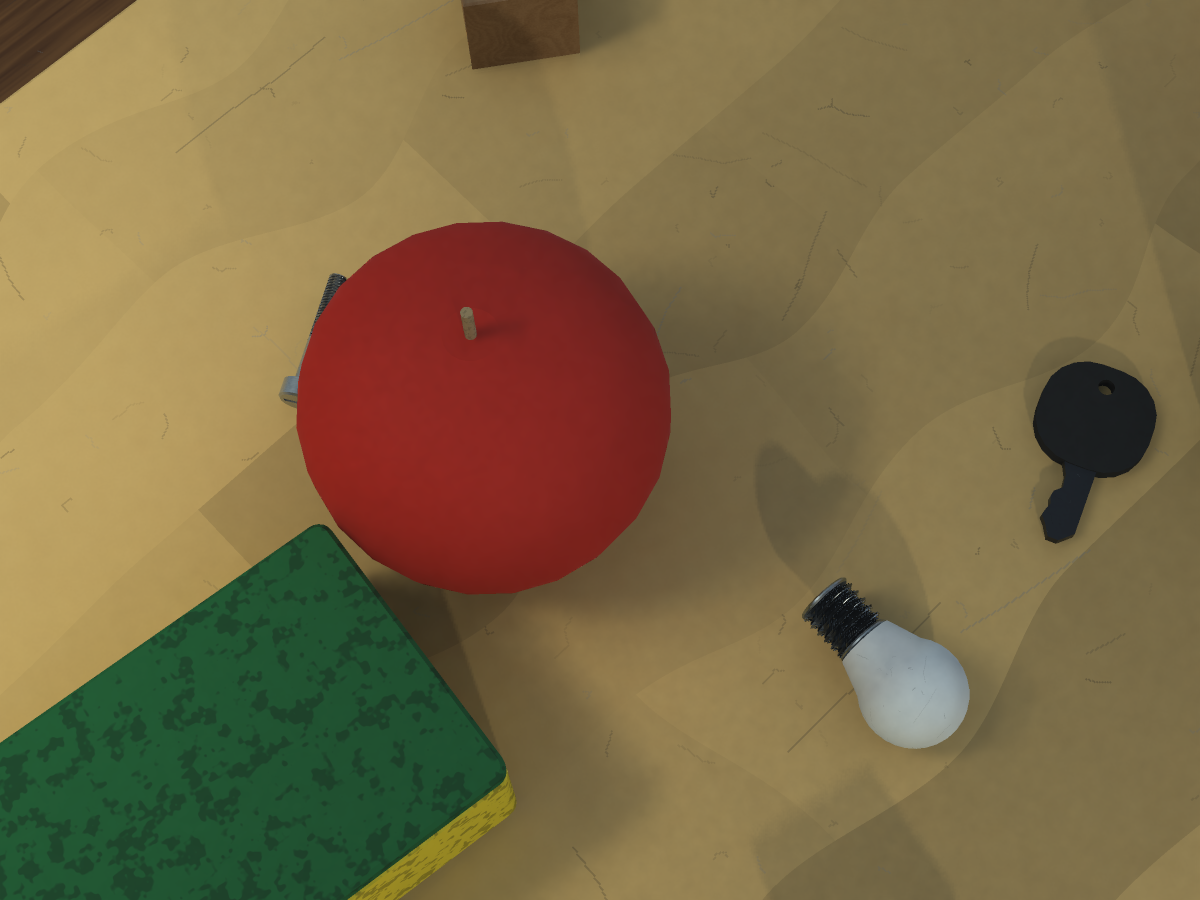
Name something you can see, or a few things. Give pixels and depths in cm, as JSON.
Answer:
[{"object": "bulb", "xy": [892, 670], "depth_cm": 39.8}]

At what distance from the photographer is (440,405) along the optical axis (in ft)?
1.20

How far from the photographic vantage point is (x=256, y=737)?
1.236 ft

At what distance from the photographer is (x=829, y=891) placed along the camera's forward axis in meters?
0.40

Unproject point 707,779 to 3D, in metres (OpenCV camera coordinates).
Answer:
(0.024, 0.075, 0.413)

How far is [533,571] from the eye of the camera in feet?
1.27

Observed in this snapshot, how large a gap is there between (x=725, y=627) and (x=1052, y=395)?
9.8 centimetres

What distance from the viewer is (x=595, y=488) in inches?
14.88

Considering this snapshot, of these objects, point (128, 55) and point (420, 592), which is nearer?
point (420, 592)

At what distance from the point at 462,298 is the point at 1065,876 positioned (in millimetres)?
184

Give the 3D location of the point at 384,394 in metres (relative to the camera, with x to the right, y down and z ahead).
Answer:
(-0.044, -0.011, 0.371)

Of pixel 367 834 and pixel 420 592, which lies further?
pixel 420 592

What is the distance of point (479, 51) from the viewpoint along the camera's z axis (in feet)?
1.56

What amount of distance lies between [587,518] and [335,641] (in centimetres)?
5.9

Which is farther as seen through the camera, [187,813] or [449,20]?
[449,20]

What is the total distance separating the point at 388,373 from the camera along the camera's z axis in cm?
37.1

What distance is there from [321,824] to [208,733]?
3.1 cm

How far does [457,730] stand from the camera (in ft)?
1.24
